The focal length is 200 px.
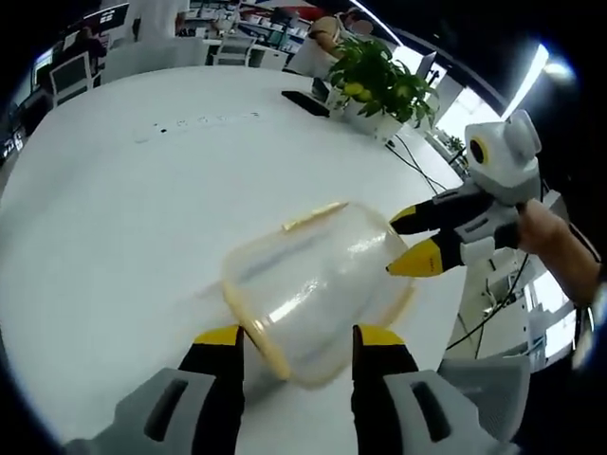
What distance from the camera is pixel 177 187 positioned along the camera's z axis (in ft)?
0.698

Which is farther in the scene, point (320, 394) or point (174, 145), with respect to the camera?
point (174, 145)

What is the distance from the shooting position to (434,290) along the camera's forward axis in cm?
29.7

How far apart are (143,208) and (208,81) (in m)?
0.531

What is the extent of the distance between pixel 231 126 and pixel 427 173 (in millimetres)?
728

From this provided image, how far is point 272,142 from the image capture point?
34.1 centimetres

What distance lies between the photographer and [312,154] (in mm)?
368

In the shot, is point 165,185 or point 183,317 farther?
point 165,185

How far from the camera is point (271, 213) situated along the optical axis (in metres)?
0.247

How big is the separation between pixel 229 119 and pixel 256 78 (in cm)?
44.7

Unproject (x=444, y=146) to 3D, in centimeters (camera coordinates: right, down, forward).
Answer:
(230.5, -140.3, 238.4)

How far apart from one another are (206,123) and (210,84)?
0.278 metres

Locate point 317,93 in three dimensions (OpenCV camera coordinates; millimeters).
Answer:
(63, -530, 623)

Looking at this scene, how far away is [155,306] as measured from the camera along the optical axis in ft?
0.450

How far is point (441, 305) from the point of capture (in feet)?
0.931

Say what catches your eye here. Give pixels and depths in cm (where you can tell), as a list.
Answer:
- potted plant [375,81]: 42.6 cm
- clear plastic container [313,279]
- white round table [114,217]
- dark phone [305,103]: 53.0 cm

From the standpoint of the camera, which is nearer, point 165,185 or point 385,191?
point 165,185

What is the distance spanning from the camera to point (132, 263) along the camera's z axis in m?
0.145
